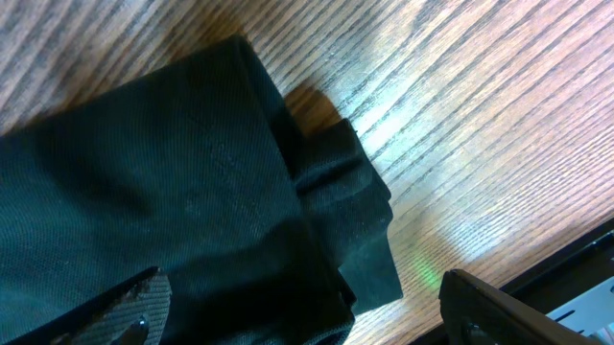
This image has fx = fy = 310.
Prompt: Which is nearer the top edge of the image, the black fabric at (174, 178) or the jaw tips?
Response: the black fabric at (174, 178)

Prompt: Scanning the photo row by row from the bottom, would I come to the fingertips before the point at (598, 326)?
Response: no

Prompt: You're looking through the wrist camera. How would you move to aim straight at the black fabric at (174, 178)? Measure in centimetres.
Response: left: 4.2 and up: 2.7

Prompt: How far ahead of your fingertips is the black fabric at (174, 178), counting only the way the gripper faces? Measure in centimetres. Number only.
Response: 1.8

